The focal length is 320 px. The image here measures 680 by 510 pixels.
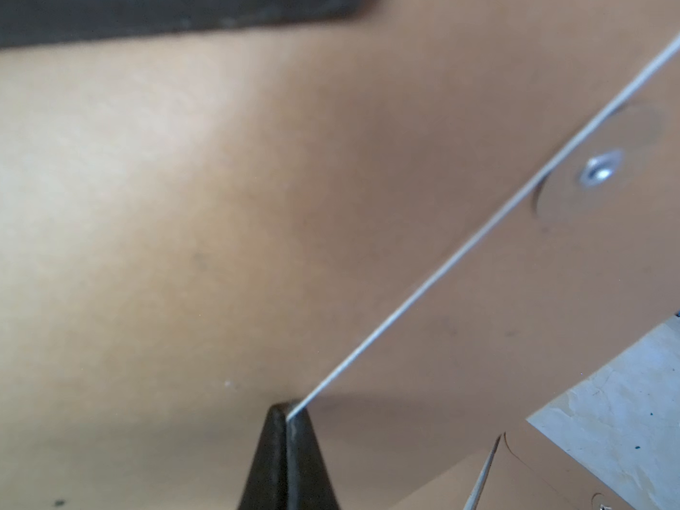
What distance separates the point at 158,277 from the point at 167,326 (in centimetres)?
1.3

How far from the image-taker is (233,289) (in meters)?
0.062

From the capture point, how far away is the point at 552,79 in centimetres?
5.8

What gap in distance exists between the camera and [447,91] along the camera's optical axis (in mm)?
53

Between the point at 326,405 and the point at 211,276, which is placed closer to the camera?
the point at 211,276

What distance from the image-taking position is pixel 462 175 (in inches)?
2.49

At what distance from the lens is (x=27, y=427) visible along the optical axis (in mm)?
67

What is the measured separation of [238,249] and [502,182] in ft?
0.168

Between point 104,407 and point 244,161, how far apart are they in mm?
68

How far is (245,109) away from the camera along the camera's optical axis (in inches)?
1.75

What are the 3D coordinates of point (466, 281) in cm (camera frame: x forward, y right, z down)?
(8.2, 2.8, 0.5)

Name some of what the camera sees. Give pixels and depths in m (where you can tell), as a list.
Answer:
- paper disc (597, 172): 0.074 m
- string (483, 230)

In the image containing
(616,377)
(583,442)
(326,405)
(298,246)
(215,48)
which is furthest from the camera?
(616,377)

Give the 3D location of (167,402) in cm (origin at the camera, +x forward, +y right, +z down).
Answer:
(7.7, -4.4, 3.5)

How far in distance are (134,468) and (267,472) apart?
54 mm

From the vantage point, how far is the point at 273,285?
65 millimetres

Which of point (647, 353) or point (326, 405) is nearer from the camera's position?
point (326, 405)

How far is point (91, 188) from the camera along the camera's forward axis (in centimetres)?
4.3
